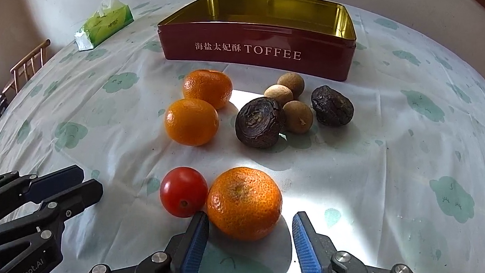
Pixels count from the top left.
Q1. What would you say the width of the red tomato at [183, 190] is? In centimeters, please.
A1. 2.8

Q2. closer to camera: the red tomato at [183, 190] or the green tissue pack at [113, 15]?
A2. red tomato

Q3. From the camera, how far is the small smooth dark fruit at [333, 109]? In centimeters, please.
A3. 14.6

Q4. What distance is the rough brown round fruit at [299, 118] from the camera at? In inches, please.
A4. 5.9

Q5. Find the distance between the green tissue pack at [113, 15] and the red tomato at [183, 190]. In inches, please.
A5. 20.1

